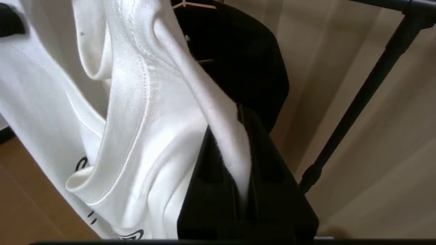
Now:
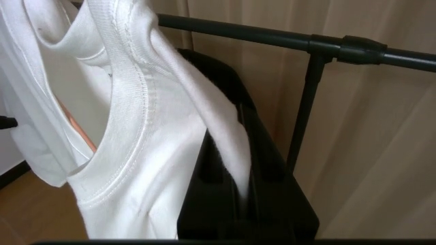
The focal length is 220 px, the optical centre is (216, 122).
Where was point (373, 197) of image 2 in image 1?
[390, 186]
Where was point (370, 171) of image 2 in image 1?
[396, 159]
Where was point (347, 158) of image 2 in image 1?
[373, 144]
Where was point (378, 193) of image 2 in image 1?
[397, 182]
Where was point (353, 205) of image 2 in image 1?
[365, 190]
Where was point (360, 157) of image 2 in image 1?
[388, 144]
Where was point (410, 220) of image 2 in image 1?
[423, 212]
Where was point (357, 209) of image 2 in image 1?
[368, 195]
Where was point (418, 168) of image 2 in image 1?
out of view
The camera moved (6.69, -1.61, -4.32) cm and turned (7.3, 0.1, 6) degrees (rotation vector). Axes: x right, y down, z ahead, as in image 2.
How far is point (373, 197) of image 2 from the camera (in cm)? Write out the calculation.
Match in image 1: (390, 186)
Lens distortion: small
Without the rotation = (390, 186) rotated by (-7.3, -0.1, -6) degrees = (404, 198)
Shift in x = 404 − 373 = 31 px
Pixels from centre = 404 − 216 = 188 px
Depth = (focal length × move right − pixels from centre × move ahead) ÷ shift = (220 × 6.69 − 188 × (-4.32)) ÷ 31 = (1471.8 − (-812.16)) ÷ 31 = 2283.96 ÷ 31 = 73.7 cm
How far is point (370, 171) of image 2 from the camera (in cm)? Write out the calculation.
Match in image 1: (396, 159)
Lens distortion: small
Without the rotation = (396, 159) rotated by (-7.3, -0.1, -6) degrees = (404, 169)
Shift in x = 404 − 370 = 34 px
Pixels from centre = 404 − 216 = 188 px
Depth = (focal length × move right − pixels from centre × move ahead) ÷ shift = (220 × 6.69 − 188 × (-4.32)) ÷ 34 = (1471.8 − (-812.16)) ÷ 34 = 2283.96 ÷ 34 = 67.2 cm
